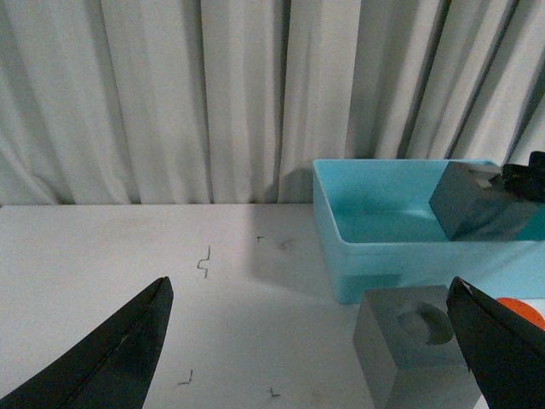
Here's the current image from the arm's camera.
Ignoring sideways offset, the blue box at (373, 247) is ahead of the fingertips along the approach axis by 22.7 centimeters.
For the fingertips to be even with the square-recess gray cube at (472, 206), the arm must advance 29.0 centimeters.
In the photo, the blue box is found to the right of the gripper.
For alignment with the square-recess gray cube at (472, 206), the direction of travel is right.
